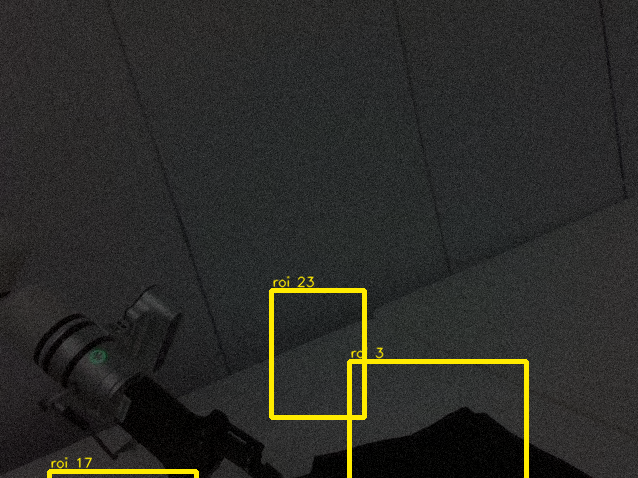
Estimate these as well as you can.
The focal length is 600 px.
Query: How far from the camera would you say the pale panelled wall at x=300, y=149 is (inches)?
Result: Approximately 34.9 in.
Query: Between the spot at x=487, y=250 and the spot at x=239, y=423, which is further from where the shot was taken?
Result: The spot at x=487, y=250.
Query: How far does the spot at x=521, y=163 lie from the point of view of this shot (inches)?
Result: Approximately 40.4 in.
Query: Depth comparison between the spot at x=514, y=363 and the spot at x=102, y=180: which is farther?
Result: The spot at x=102, y=180.
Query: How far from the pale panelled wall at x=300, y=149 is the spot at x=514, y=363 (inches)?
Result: Approximately 16.7 in.
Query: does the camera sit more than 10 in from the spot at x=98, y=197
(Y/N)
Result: Y.
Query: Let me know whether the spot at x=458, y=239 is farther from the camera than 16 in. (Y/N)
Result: Y.
